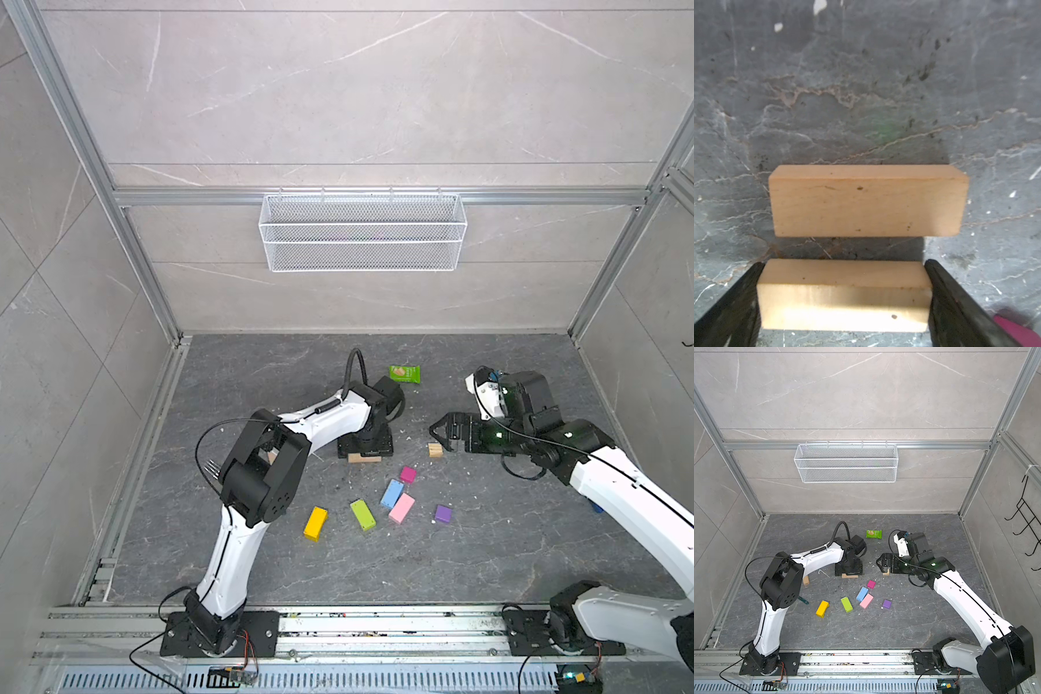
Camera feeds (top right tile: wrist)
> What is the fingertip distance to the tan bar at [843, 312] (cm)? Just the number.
1.6
